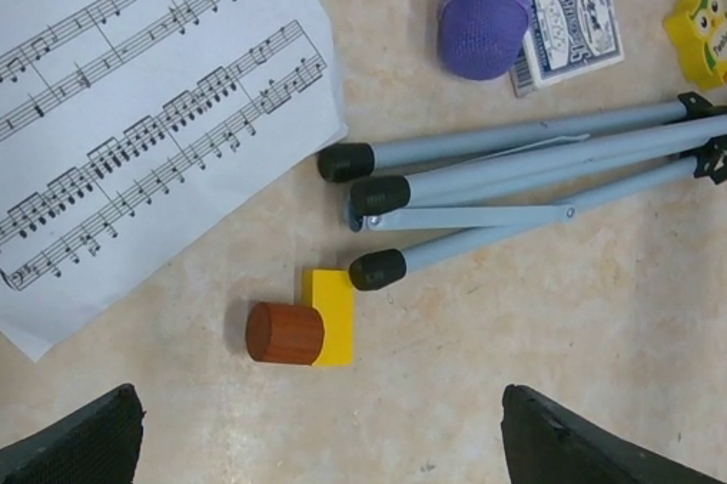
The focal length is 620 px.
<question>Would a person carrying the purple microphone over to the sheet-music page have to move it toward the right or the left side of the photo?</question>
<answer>Left.</answer>
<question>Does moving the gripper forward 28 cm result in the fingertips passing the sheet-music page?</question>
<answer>Yes.</answer>
